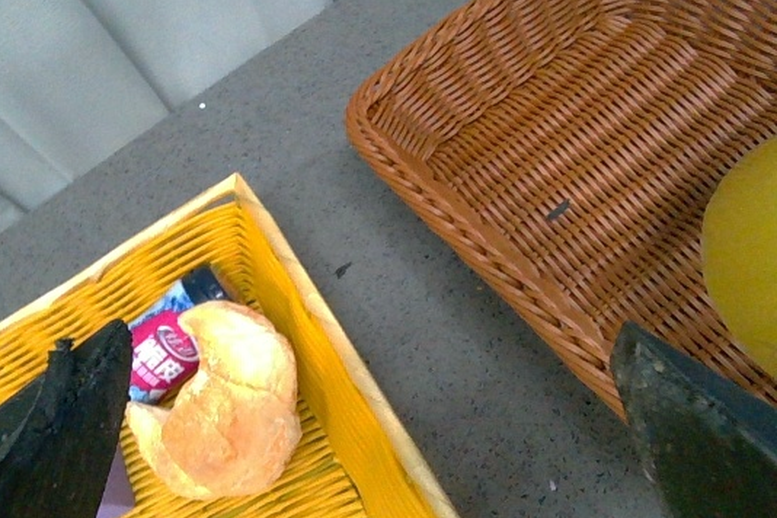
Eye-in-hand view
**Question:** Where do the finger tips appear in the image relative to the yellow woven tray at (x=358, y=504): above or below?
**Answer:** Above

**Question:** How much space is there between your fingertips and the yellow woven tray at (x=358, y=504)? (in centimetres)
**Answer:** About 20.9cm

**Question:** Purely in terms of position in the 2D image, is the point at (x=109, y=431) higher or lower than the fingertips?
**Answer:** Lower

